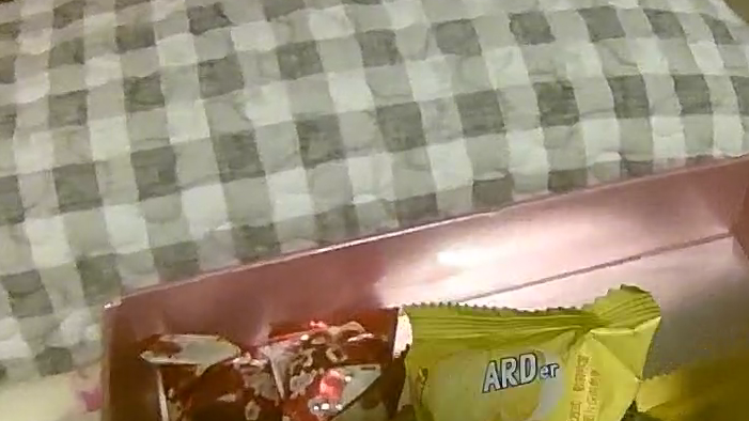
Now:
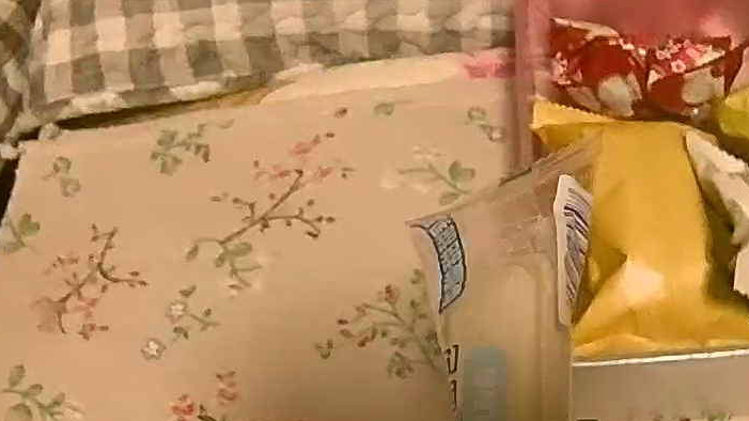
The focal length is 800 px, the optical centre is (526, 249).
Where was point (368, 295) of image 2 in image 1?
out of view
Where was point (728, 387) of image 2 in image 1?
out of view
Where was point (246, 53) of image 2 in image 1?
out of view
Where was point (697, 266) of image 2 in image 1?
out of view
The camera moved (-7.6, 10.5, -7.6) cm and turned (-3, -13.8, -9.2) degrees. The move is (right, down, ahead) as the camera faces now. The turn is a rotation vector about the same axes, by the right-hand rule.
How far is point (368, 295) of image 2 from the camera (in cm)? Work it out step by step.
Same point in image 1: out of view, so can't triangulate
Depth ≈ 29.6 cm
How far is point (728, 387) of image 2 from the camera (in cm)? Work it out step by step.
Same point in image 1: out of view, so can't triangulate
Depth ≈ 24.4 cm
